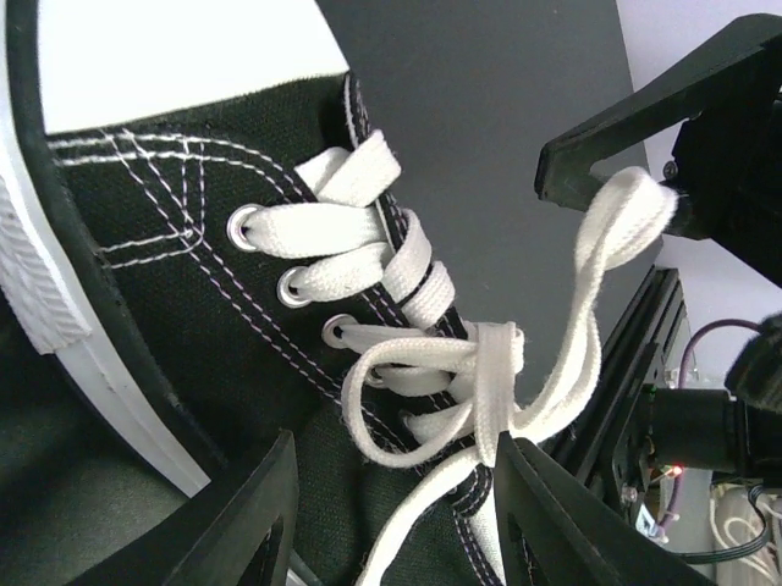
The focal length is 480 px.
Operator: How far must I push the gripper forward so the fingertips line up with the knot located at (x=494, y=397)?
Robot: Approx. 0.014 m.
